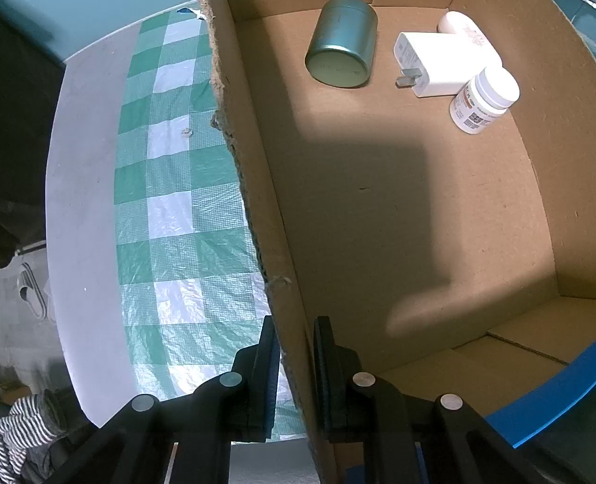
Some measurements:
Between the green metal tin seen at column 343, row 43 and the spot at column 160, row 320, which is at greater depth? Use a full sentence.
For the green metal tin seen at column 343, row 43 versus the spot at column 160, row 320, the deeper object is the spot at column 160, row 320.
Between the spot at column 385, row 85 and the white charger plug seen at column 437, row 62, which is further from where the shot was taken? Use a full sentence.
Looking at the white charger plug seen at column 437, row 62 and the spot at column 385, row 85, the one further back is the spot at column 385, row 85.
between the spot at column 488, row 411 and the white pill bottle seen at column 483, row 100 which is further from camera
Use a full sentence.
When the spot at column 488, row 411 and the white pill bottle seen at column 483, row 100 are compared by camera distance, the farther is the white pill bottle seen at column 483, row 100.
